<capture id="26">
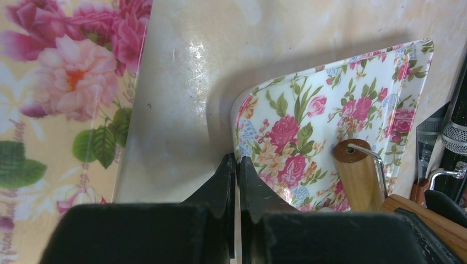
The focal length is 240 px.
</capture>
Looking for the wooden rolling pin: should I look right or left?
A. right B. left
A.

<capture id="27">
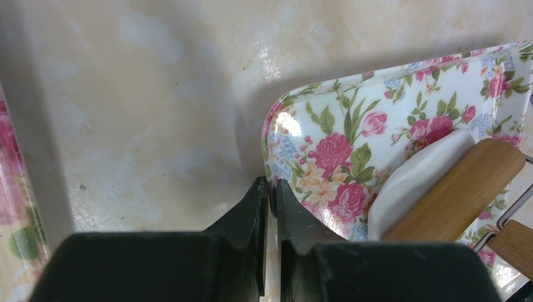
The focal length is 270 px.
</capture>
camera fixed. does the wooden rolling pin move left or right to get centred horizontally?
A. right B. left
B.

